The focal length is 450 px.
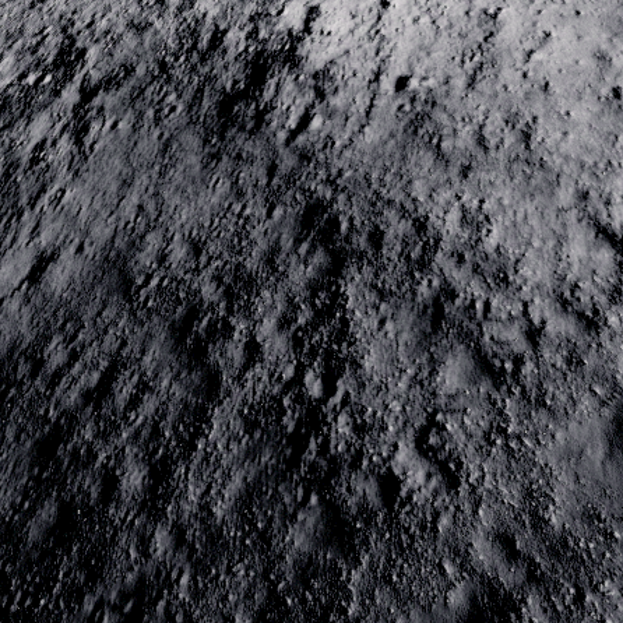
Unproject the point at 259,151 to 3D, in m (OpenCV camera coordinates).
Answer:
(-1.63, -4.85, 13.58)

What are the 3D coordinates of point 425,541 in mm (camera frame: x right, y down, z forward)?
(1893, 3869, 7566)

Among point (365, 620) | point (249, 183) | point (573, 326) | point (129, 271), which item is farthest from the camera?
point (249, 183)

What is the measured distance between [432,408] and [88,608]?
7565 millimetres

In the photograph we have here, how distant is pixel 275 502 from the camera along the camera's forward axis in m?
8.39

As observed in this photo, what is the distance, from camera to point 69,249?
13.0 meters

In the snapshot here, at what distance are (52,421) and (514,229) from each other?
1171 cm

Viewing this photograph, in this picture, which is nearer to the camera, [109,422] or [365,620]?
[365,620]

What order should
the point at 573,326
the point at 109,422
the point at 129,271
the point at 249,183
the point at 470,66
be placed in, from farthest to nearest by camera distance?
the point at 470,66
the point at 249,183
the point at 129,271
the point at 109,422
the point at 573,326

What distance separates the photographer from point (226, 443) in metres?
9.18

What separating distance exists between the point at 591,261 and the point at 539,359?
2.64m

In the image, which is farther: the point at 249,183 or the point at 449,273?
the point at 249,183

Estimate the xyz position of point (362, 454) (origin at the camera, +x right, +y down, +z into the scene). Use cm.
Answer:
(94, 272, 849)

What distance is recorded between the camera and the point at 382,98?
1394cm

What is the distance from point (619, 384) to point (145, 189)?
13.0 meters

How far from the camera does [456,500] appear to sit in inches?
307

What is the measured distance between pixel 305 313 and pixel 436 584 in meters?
5.77

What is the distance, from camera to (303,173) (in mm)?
12713

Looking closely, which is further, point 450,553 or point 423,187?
point 423,187

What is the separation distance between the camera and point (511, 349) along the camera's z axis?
8991mm

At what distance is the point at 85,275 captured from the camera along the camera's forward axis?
1236cm

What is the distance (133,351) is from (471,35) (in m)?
14.7

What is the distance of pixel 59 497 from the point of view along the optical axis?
943 cm
